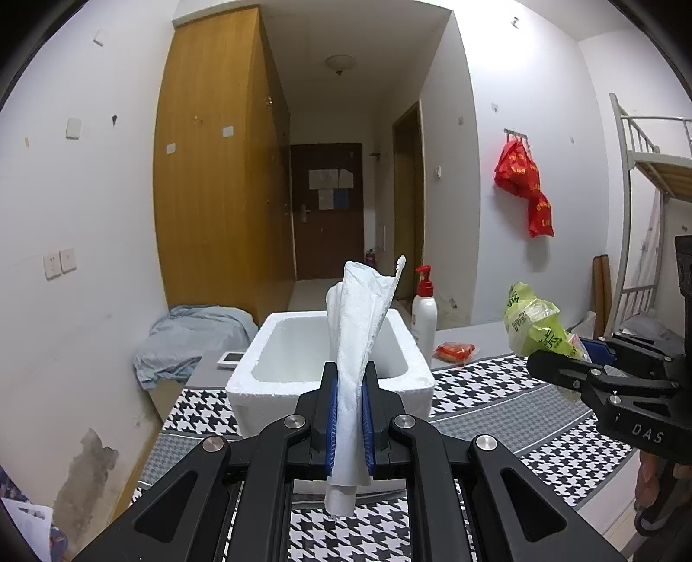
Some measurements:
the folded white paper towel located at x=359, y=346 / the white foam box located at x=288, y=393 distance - 4.1 in.
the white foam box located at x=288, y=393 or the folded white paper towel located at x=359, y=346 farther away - The white foam box.
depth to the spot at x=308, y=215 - 145.9 in.
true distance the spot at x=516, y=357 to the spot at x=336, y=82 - 125.1 in.
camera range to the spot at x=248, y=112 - 44.2 in.
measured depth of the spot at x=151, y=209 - 44.8 in.
